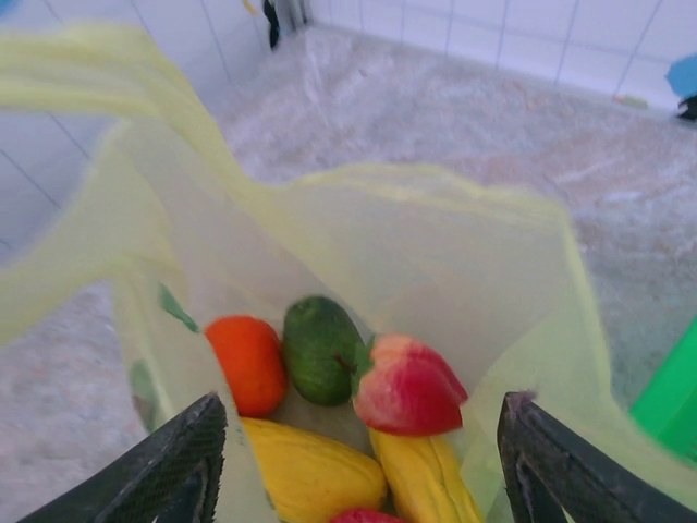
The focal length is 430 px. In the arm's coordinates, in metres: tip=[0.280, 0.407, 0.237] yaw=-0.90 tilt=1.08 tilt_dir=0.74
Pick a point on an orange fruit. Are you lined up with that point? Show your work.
Orange fruit: at (248, 362)
Where the gripper would land if it went straight down: (405, 506)
Gap right in the image: about -0.099 m
Gap up in the image: about 0.085 m
Image right, in the arm's axes = (cos(yaw), sin(yaw)) = (cos(-0.90), sin(-0.90)) = (0.622, -0.783)
Image up, in the arm's axes = (-sin(yaw), cos(yaw)) = (0.783, 0.622)
Move = gap right * image right + gap up * image up = -0.099 * (0.622, -0.783) + 0.085 * (0.783, 0.622) = (0.005, 0.130) m
Goal = tip + move = (0.280, 0.407) + (0.005, 0.130) = (0.285, 0.537) m
Length of the move = sqrt(0.005^2 + 0.130^2) = 0.130 m
Lined up (within 0.02 m)? 0.130 >= 0.02, so no
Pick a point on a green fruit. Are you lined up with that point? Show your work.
Green fruit: at (317, 350)
Where the gripper would land if it went straight down: (405, 506)
Gap right in the image: about -0.051 m
Gap up in the image: about 0.090 m
Image right, in the arm's axes = (cos(yaw), sin(yaw)) = (cos(-0.90), sin(-0.90)) = (0.622, -0.783)
Image up, in the arm's axes = (-sin(yaw), cos(yaw)) = (0.783, 0.622)
Move = gap right * image right + gap up * image up = -0.051 * (0.622, -0.783) + 0.090 * (0.783, 0.622) = (0.039, 0.096) m
Goal = tip + move = (0.280, 0.407) + (0.039, 0.096) = (0.319, 0.503) m
Length of the move = sqrt(0.039^2 + 0.096^2) = 0.104 m
Lined up (within 0.02 m)? 0.104 >= 0.02, so no
